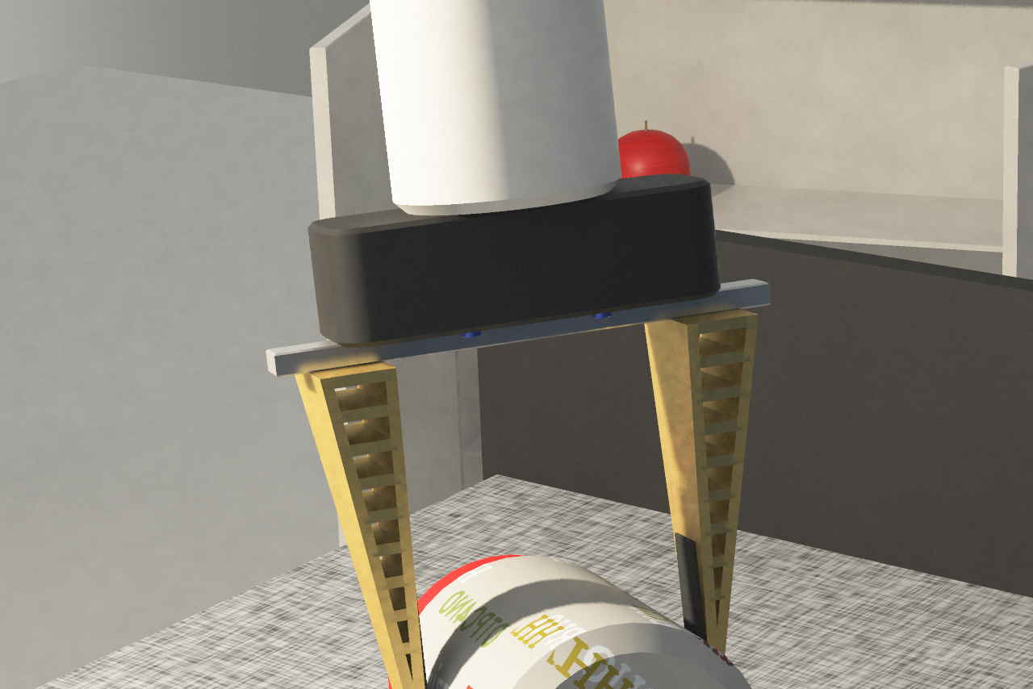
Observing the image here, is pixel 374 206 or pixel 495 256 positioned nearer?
pixel 495 256

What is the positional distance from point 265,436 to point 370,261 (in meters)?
3.894

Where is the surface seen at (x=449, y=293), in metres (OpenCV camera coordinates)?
(-0.017, -0.013, 0.732)

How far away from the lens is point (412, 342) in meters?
0.745

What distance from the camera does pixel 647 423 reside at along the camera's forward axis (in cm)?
182.8

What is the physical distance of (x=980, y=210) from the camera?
284.3 centimetres

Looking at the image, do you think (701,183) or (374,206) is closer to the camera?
(701,183)

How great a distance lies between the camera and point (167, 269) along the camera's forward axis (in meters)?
5.541

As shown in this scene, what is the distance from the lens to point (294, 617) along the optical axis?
170.0 cm

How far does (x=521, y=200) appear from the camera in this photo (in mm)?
726

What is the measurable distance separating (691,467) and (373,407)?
88 millimetres

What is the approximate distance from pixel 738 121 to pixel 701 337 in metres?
2.185

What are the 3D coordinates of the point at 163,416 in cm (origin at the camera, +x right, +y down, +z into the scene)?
(-55.8, 11.4, 471.5)

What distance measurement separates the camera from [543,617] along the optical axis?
0.739m

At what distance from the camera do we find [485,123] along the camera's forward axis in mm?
722

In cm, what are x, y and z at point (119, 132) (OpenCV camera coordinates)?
(-88.6, -47.2, 664.6)

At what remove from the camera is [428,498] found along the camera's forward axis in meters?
2.862

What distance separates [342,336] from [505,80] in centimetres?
7.5

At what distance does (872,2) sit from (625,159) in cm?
28.3

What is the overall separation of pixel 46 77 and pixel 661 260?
6646 mm
